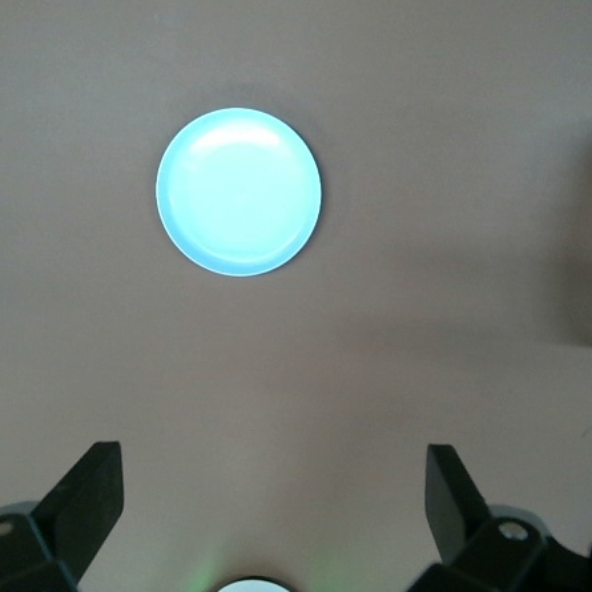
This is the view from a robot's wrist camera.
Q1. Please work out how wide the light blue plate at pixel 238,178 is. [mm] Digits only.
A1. 183

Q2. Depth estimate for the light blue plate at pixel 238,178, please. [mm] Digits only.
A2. 582

